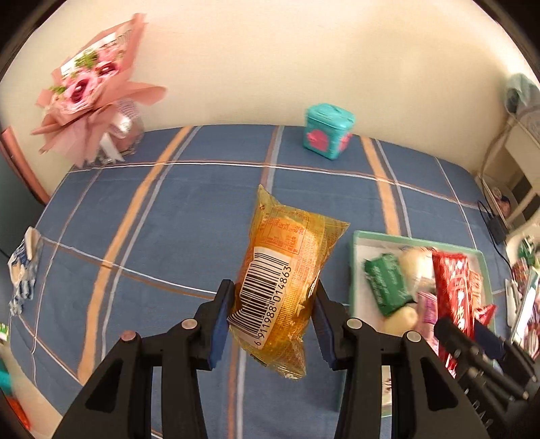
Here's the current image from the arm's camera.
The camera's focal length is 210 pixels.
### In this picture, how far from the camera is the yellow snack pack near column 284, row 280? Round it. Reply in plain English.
It's roughly 10cm from the lens.

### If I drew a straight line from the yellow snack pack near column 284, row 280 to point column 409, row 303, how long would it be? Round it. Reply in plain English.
About 21cm.

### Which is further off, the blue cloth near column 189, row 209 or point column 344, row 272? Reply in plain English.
The blue cloth near column 189, row 209 sits farther back.

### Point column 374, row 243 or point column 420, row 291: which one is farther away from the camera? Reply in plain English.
It would be point column 374, row 243.

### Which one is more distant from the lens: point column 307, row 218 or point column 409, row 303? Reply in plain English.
Point column 409, row 303 is the farther one.

